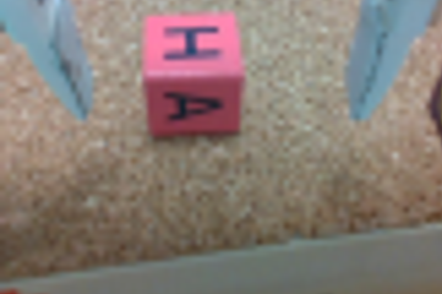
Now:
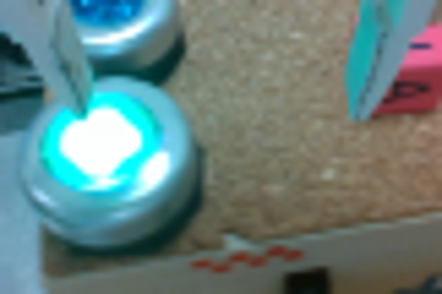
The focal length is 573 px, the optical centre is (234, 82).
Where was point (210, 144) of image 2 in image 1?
out of view
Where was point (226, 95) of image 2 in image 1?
out of view
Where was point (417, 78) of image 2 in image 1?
[203, 91]
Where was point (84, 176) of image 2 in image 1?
out of view
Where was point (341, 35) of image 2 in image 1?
hidden
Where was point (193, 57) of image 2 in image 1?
out of view
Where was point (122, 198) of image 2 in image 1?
out of view
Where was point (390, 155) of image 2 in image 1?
[171, 182]
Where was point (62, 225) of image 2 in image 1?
out of view
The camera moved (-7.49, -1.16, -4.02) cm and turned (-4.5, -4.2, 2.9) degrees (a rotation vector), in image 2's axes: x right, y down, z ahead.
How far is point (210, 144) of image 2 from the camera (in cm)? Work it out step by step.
In image 1: out of view, so can't triangulate
Depth: about 26.2 cm
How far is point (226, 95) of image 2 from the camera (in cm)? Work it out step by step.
In image 1: out of view, so can't triangulate
Depth: about 27.9 cm
